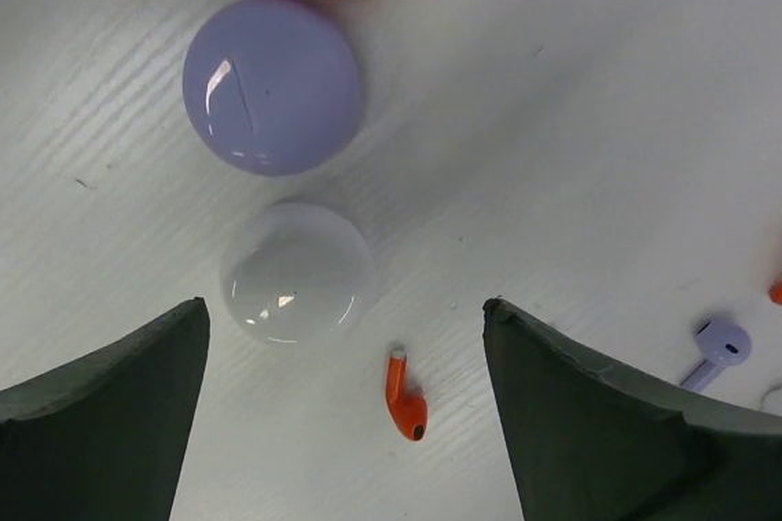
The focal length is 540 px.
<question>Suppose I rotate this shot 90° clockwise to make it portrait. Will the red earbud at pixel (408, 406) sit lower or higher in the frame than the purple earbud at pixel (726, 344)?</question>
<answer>higher</answer>
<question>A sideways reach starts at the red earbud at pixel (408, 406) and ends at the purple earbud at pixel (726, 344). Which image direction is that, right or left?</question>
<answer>right</answer>
